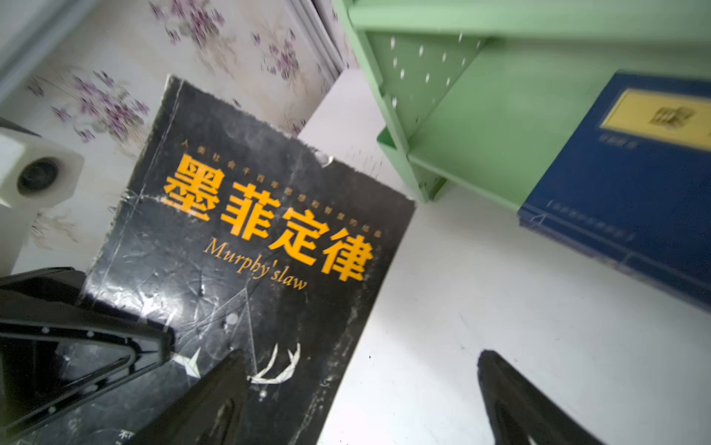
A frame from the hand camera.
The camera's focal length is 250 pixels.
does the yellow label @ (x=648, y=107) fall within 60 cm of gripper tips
Yes.
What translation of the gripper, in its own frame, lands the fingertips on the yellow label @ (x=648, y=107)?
Right: 21.4 cm, then up: 7.6 cm, then forward: 14.0 cm.
